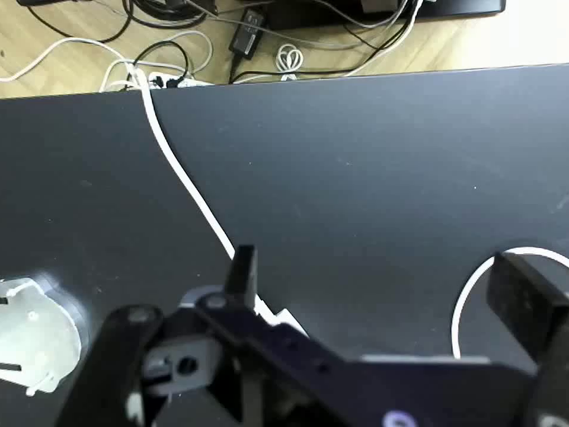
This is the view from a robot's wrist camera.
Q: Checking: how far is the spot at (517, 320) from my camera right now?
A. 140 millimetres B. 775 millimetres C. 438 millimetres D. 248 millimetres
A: A.
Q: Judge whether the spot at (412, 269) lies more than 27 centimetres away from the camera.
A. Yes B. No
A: A.
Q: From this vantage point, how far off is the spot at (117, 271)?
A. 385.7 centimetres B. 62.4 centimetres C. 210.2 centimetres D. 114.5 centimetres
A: B.
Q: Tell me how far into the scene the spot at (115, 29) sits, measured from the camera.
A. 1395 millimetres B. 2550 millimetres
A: A.
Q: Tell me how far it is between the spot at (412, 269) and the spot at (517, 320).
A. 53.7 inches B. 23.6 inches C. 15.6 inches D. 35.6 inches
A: C.
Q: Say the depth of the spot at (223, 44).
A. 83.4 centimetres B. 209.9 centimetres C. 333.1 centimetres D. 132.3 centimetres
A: D.
